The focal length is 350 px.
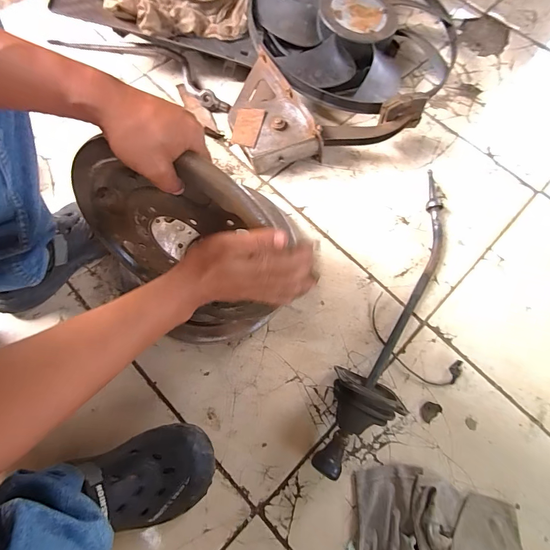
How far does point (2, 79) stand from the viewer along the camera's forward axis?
10.22 inches

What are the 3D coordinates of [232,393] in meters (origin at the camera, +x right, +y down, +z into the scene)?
(-0.069, 0.192, 0.562)

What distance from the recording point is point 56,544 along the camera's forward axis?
0.338 m

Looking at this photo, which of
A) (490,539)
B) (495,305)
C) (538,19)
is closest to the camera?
(490,539)

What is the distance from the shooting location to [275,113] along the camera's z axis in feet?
2.228

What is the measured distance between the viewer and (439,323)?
605 mm

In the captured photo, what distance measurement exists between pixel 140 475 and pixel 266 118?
2.063ft

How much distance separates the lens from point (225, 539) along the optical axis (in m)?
0.492

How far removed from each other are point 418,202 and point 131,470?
2.166 ft

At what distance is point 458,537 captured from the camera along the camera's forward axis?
1.560 feet

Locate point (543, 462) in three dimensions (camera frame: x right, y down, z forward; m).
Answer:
(0.405, 0.283, 0.522)

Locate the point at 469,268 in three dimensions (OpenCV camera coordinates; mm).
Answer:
(360, -12, 640)

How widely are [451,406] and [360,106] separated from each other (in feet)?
1.872

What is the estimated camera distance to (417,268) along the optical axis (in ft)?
2.108

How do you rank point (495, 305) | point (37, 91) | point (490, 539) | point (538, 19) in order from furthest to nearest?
point (538, 19) > point (495, 305) > point (490, 539) > point (37, 91)

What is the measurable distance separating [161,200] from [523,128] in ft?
2.583

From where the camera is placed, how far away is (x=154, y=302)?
329 mm

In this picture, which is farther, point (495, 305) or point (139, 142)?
point (495, 305)

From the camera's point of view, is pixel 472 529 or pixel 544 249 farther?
pixel 544 249

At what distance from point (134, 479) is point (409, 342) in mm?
464

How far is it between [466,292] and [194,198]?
509 mm

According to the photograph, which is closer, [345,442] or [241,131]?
[345,442]

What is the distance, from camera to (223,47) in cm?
74.7
